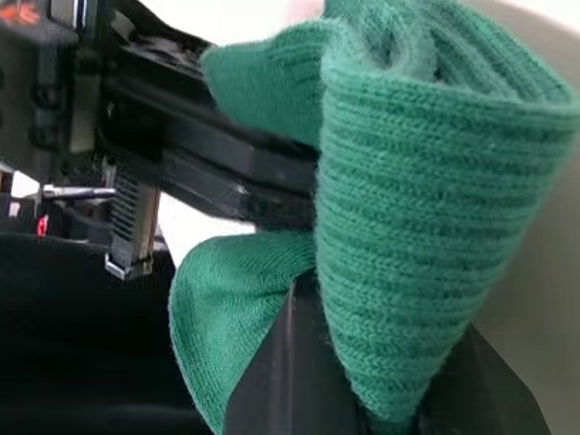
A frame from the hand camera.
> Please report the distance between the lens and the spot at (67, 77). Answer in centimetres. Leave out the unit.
12.6
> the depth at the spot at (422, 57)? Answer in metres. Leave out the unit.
0.067
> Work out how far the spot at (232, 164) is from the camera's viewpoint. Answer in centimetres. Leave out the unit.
11.9
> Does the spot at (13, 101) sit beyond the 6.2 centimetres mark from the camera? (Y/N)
Y
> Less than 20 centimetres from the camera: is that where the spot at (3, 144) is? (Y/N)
Y
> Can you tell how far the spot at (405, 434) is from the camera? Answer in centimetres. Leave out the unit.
6.0
